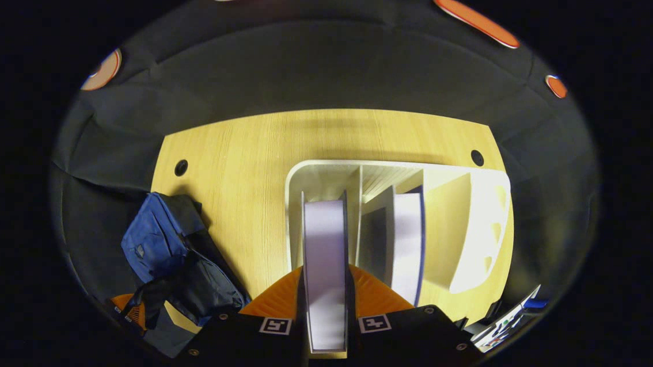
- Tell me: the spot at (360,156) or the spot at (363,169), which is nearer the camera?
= spot at (363,169)
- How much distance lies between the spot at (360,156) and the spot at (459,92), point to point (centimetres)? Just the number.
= 29.1
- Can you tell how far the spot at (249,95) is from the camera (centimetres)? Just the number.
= 32.2
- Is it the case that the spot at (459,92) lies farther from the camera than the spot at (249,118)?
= no
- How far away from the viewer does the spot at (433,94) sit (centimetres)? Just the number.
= 30.3
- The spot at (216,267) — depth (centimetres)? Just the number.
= 28.6
